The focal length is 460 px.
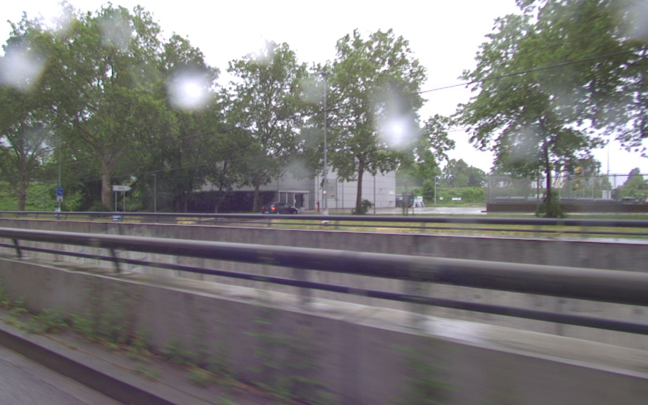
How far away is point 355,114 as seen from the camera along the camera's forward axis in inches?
1580

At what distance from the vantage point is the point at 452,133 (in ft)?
134

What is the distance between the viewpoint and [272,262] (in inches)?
525

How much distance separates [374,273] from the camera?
37.9 feet

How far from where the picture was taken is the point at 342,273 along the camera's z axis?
1203 cm

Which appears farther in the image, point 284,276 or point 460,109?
point 460,109

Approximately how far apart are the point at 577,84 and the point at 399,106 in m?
17.0

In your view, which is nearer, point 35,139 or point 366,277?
point 366,277

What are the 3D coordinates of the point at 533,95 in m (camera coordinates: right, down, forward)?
(13.61, -6.83, 31.64)

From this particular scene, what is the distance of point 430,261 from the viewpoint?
35.1ft

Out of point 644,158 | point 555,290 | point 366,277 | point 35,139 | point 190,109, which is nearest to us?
point 555,290

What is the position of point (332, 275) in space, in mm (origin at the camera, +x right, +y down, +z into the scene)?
(192, 1841, 12199)

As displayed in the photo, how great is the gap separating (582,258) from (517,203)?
41.4 metres

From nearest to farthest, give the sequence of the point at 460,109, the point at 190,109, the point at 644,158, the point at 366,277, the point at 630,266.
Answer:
the point at 630,266 < the point at 366,277 < the point at 644,158 < the point at 460,109 < the point at 190,109

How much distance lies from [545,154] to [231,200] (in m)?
36.3

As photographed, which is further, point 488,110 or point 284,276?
point 488,110

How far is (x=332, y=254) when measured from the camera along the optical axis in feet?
39.9

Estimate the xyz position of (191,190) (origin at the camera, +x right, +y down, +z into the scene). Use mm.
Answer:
(-16733, -1445, 56944)

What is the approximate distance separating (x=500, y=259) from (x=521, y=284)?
582mm

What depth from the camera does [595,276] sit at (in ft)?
29.5

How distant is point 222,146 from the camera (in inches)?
1796

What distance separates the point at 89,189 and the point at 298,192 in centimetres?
3206

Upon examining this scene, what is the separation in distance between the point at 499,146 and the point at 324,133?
599 inches
